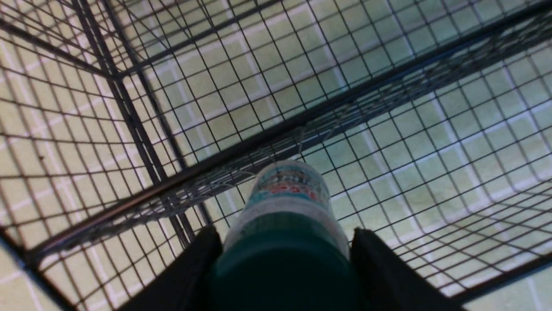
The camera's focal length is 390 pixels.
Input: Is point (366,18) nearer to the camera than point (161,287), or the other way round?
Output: point (161,287)
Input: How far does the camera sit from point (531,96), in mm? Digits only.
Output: 252
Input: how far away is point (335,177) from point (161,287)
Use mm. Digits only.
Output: 183
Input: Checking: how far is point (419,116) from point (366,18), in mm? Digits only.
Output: 73
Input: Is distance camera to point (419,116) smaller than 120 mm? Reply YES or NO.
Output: NO
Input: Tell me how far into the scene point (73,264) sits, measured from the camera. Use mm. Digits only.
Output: 253
